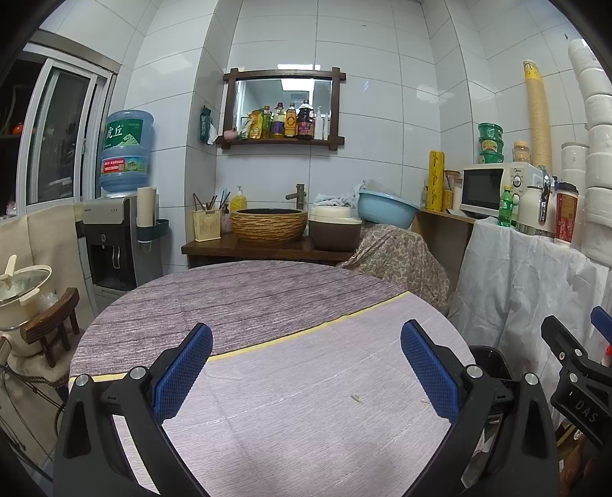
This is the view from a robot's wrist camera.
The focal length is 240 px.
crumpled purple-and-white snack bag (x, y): Can't see any crumpled purple-and-white snack bag.
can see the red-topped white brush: No.
